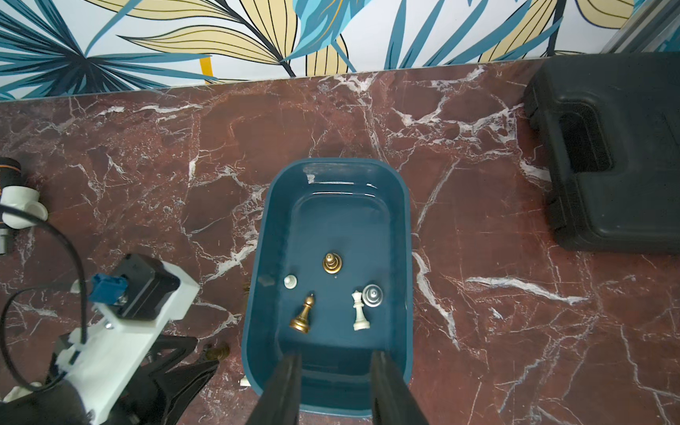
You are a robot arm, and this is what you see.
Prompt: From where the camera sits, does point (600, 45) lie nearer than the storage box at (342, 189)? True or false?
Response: false

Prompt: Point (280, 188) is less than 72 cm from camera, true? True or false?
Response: true

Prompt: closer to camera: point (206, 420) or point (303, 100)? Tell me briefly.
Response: Point (206, 420), it seems.

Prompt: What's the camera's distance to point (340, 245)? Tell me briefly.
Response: Roughly 35.1 cm.

